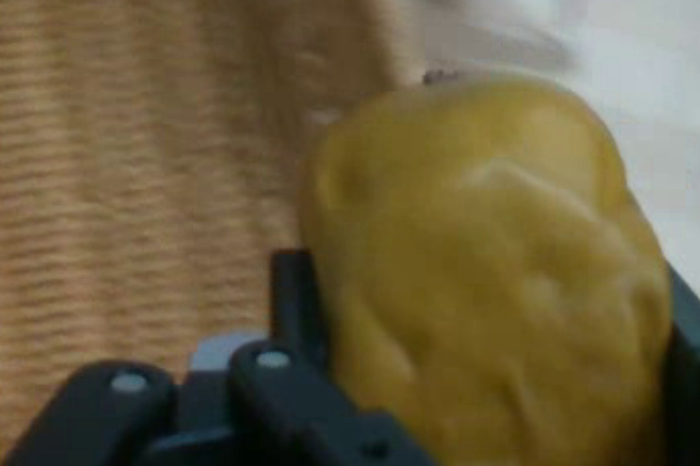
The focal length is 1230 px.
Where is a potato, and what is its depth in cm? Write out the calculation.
Location: (493, 275)
Edges: (325, 305), (668, 280)
Size in pixels = sqrt((668 - 325)^2 + (305 - 280)^2) = 344 px
Actual size: about 4.4 cm
Distance from the camera = focal length * actual size / size in pixels = 1230 * 4.4 / 344 = 15.7 cm
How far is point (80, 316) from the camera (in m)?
0.374
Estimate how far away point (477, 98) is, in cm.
17.2
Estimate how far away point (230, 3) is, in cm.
39.4
